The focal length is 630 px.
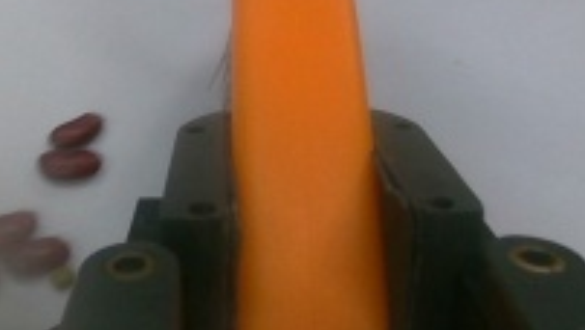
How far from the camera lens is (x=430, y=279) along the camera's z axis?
78 millimetres

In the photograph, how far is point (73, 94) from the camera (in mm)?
169

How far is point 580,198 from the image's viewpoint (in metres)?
0.189

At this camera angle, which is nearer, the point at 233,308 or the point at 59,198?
the point at 233,308

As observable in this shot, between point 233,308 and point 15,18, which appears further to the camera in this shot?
point 15,18

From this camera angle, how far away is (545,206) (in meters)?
0.185

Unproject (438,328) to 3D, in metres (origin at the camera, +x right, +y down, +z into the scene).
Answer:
(0.018, 0.020, 0.080)

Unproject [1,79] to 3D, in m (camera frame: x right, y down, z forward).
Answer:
(-0.081, -0.024, 0.166)

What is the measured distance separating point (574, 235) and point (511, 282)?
0.414ft

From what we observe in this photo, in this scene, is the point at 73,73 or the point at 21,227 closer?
the point at 21,227

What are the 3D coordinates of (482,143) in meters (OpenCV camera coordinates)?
(0.055, -0.007, 0.192)

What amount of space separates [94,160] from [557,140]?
137mm

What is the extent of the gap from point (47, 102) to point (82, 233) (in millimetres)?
40

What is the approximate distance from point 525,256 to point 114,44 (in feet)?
0.457

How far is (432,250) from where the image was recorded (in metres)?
0.077

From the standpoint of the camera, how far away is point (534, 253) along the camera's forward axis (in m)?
0.075

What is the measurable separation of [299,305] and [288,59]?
32mm

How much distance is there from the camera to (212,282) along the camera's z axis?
0.076m

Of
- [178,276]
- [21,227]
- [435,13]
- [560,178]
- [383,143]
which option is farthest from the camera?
[435,13]

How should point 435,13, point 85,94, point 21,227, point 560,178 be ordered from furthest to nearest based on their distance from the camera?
1. point 435,13
2. point 560,178
3. point 85,94
4. point 21,227

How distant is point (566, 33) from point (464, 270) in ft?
0.568

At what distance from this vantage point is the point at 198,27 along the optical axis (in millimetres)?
190

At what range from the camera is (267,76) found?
0.085 metres
